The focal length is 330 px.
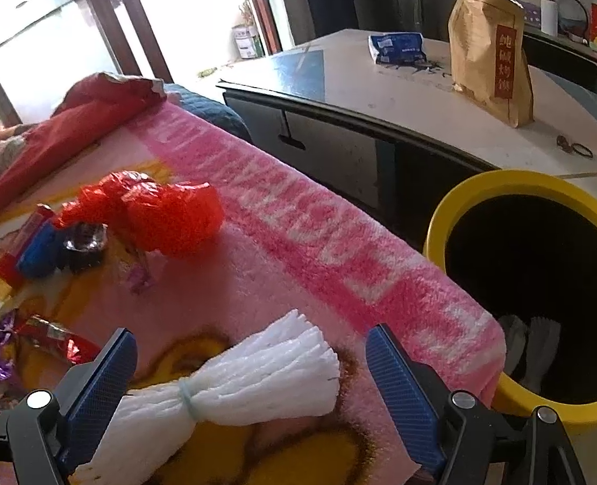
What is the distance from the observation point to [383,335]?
4.13 inches

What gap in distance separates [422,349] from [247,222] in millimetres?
151

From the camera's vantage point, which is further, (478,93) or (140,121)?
(478,93)

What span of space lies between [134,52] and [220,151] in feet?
4.948

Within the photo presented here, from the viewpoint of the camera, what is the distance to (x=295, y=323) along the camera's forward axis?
14.4cm

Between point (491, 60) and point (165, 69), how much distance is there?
155.1 centimetres

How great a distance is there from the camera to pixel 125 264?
20.7cm

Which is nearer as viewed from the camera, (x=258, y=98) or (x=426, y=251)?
(x=426, y=251)

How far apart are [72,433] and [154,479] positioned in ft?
0.336

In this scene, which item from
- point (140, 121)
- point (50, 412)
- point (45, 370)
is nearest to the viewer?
point (50, 412)

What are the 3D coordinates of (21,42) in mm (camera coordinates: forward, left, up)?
(892, 1201, 940)

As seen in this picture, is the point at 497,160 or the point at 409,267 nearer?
the point at 409,267

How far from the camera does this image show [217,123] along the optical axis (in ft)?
2.235

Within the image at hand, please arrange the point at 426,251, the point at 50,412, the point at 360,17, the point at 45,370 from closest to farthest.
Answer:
the point at 50,412 < the point at 45,370 < the point at 426,251 < the point at 360,17

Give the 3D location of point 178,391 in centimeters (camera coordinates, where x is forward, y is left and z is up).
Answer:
(13.3, 5.3, -6.8)

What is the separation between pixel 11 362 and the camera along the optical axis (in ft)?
0.530

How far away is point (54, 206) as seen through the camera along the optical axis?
0.326 metres

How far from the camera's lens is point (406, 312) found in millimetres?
172

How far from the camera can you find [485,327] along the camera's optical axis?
16.0cm

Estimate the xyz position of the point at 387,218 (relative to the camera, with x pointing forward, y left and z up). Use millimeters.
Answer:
(773, -213, 57)

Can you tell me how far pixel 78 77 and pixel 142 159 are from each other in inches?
55.13

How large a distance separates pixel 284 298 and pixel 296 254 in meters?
0.035

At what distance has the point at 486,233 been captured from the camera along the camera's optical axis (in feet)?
1.089
